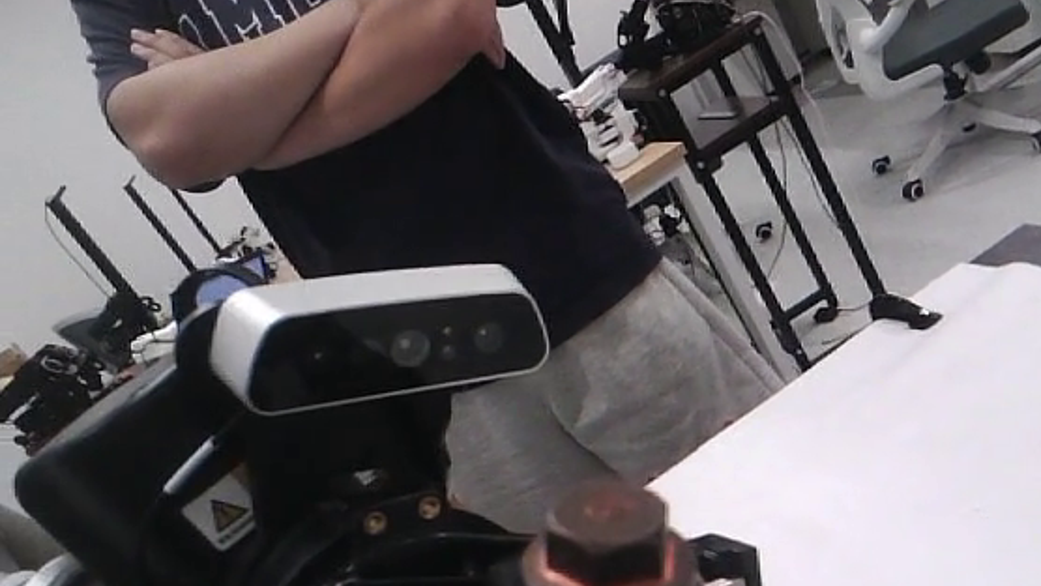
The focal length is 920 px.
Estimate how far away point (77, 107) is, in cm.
323.1
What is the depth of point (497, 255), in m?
1.01
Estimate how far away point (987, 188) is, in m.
2.77
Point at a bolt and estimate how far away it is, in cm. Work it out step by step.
Pixel: (605, 532)
Edge pixels: (545, 538), (665, 538)
Apparent size = 665 - 545 = 120 px
Actual size ≈ 1.4 cm
Depth = focal length · actual size / apparent size = 920 · 1.4 / 120 = 10.7 cm
